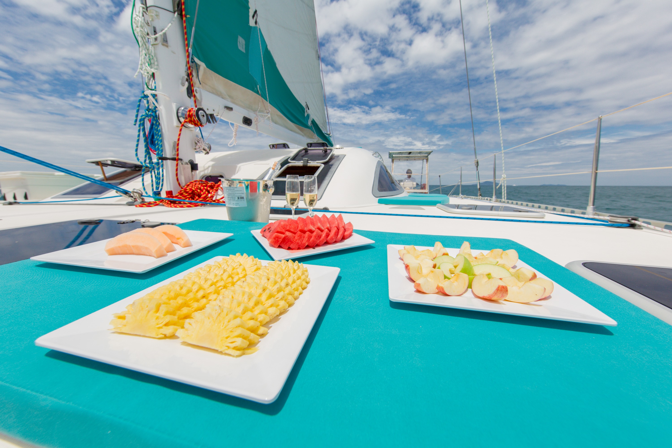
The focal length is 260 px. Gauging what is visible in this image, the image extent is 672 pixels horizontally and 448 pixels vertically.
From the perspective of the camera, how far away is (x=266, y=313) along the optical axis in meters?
0.41

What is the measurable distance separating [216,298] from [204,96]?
119 inches

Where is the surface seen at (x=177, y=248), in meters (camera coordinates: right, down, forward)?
(-0.52, 0.08, 0.85)

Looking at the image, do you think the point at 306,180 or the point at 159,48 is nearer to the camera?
the point at 306,180

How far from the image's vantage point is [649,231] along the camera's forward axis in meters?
1.47

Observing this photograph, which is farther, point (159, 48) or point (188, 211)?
point (159, 48)

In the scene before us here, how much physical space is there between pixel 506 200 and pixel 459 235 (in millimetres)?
2818

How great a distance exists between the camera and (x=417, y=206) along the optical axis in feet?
8.14

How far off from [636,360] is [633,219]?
5.92 feet

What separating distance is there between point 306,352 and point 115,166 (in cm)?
408

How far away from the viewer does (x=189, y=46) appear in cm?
249

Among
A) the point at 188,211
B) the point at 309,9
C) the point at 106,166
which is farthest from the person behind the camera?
the point at 309,9

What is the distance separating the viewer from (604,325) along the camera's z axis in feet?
1.53

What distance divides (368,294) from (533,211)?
215 centimetres

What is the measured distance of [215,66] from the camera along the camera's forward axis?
9.06 feet

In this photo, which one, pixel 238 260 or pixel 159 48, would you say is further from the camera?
pixel 159 48

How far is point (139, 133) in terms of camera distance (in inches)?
97.3

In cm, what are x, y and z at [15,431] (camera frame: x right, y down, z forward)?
(-41, 26, 33)

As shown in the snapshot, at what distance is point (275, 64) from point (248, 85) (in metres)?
0.98

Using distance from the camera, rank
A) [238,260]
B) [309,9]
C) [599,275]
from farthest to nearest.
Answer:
[309,9]
[599,275]
[238,260]

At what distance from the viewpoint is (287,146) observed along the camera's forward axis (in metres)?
4.14

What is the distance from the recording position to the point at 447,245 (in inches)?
40.4

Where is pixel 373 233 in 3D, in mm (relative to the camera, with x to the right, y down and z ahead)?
(177, 42, 1202)
